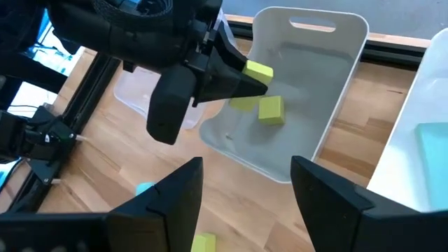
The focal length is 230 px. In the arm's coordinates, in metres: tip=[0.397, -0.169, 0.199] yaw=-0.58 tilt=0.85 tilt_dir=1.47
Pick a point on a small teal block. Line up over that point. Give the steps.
Small teal block: pixel (431, 132)
Going straight down, the gripper lands at: (314, 196)
Gap right in the image ≈ 0.126 m
Gap up in the image ≈ 0.059 m
Image right, in the arm's axes = (cos(yaw), sin(yaw)) = (cos(-0.58), sin(-0.58)) = (0.836, -0.548)
Image up, in the arm's axes = (-sin(yaw), cos(yaw)) = (0.548, 0.836)
Move = gap right · image right + gap up · image up = 0.126 · (0.836, -0.548) + 0.059 · (0.548, 0.836) = (0.138, -0.020) m
Goal = tip + move = (0.397, -0.169) + (0.138, -0.020) = (0.535, -0.189) m
Length of the move = √(0.138² + (-0.020)²) = 0.139 m
Lined up before moving (within 0.02 m)? 0.139 ≥ 0.02, so no
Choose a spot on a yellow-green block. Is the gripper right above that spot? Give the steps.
Yellow-green block: pixel (271, 109)
Going straight down, the gripper lands at: (314, 196)
Gap right in the image ≈ -0.037 m
Gap up in the image ≈ 0.111 m
Image right, in the arm's axes = (cos(yaw), sin(yaw)) = (cos(-0.58), sin(-0.58)) = (0.836, -0.548)
Image up, in the arm's axes = (-sin(yaw), cos(yaw)) = (0.548, 0.836)
Move = gap right · image right + gap up · image up = -0.037 · (0.836, -0.548) + 0.111 · (0.548, 0.836) = (0.030, 0.113) m
Goal = tip + move = (0.397, -0.169) + (0.030, 0.113) = (0.427, -0.056) m
Length of the move = √(0.030² + 0.113²) = 0.117 m
Lined up (within 0.02 m)? 0.117 ≥ 0.02, so no
